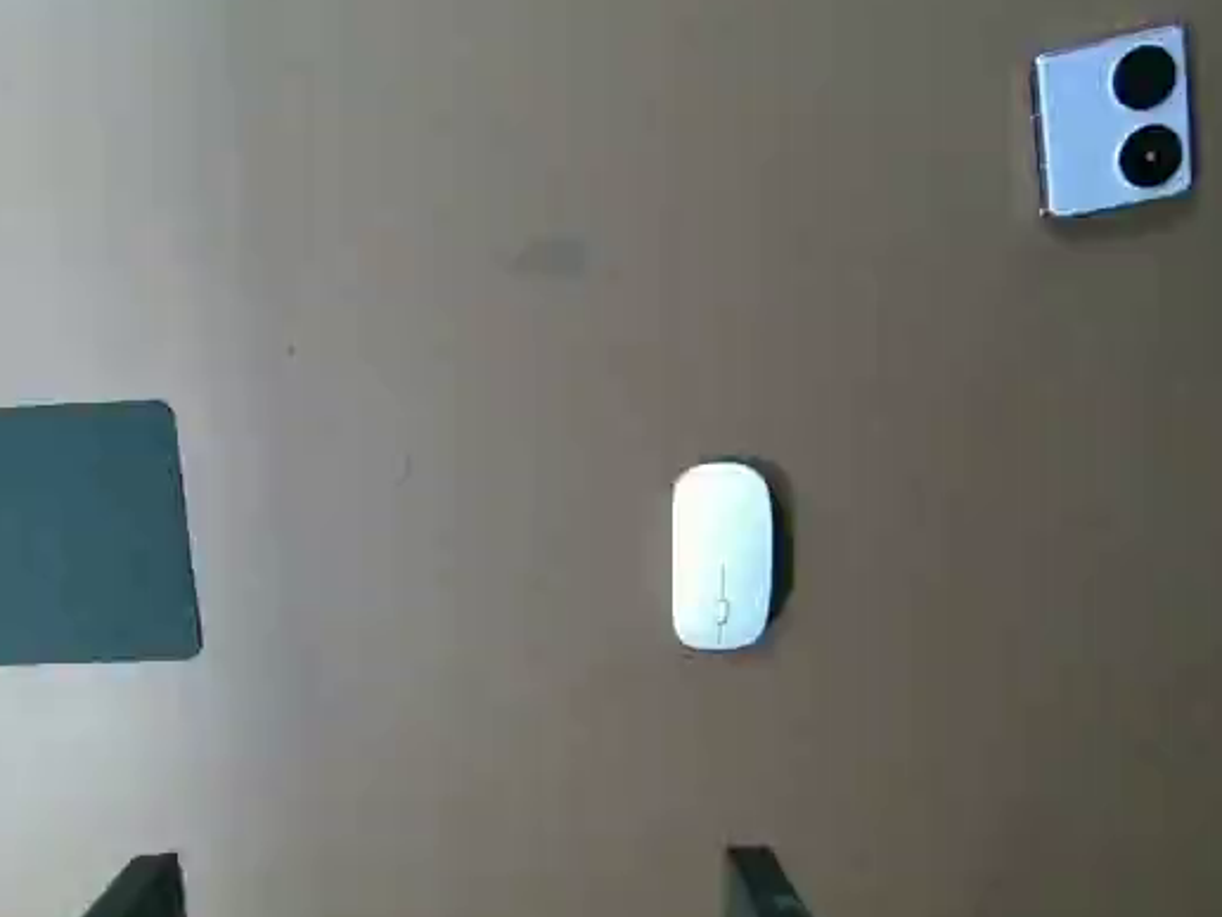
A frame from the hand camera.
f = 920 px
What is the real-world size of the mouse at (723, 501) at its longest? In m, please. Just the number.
0.113
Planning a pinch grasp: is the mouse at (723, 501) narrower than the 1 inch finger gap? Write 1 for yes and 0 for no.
0
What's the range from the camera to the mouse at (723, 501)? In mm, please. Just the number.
534
